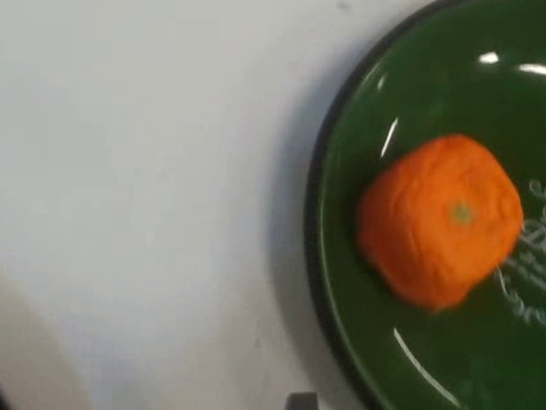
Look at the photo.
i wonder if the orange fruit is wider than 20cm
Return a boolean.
false

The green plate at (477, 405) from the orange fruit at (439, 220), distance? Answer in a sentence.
The straight-line distance between the green plate and the orange fruit is 8.4cm.

